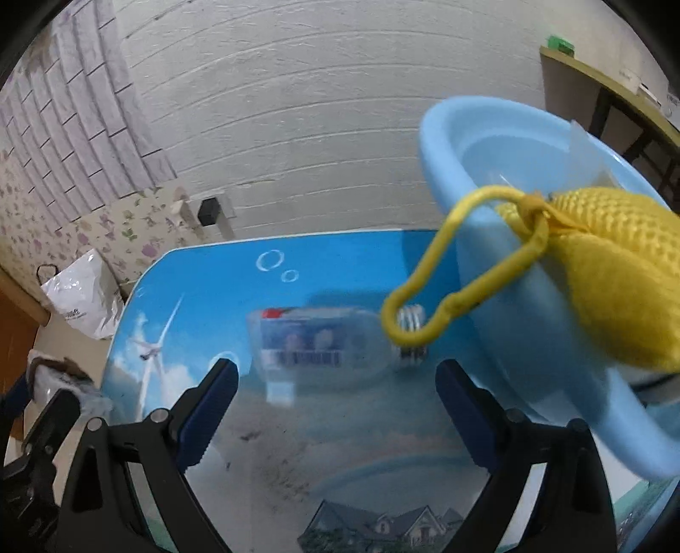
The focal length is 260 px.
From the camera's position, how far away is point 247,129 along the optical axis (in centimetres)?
45.0

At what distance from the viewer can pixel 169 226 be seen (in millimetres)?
634

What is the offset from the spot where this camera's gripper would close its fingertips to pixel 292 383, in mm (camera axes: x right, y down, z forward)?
(-25, 15, 2)

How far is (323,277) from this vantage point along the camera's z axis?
0.17m

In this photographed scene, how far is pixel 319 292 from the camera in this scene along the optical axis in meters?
0.16

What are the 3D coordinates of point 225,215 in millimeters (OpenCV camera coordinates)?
(-302, -191, 637)

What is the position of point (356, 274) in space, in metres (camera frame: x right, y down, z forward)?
(0.012, -0.008, 0.169)

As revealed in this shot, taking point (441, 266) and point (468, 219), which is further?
point (441, 266)

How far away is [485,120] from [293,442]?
8.92 inches

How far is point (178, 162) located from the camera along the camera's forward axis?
47.8cm

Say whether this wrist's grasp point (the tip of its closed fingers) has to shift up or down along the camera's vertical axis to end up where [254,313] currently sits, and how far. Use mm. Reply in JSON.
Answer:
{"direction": "up", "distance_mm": 24}

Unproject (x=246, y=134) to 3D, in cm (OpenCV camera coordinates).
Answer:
(-19.2, -32.2, 46.0)

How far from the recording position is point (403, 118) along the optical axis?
457mm

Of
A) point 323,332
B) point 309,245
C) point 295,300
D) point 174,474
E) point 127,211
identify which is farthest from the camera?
point 127,211

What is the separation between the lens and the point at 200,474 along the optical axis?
0.332ft

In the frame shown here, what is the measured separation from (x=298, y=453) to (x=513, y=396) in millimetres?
118

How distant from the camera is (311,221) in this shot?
69.0 cm

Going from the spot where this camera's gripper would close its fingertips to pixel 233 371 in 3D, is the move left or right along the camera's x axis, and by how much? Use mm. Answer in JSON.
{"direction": "left", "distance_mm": 46}

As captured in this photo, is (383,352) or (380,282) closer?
(383,352)

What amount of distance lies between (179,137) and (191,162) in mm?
73

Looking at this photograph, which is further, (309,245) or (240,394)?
(309,245)

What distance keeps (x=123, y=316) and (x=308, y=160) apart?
19.48 inches

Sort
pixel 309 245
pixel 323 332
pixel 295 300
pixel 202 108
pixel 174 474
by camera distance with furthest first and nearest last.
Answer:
pixel 202 108, pixel 309 245, pixel 295 300, pixel 323 332, pixel 174 474

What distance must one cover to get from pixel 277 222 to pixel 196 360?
58.6 centimetres

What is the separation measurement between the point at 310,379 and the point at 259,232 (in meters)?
0.64

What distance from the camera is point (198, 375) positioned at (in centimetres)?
13.7

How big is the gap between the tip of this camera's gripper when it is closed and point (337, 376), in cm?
1.0
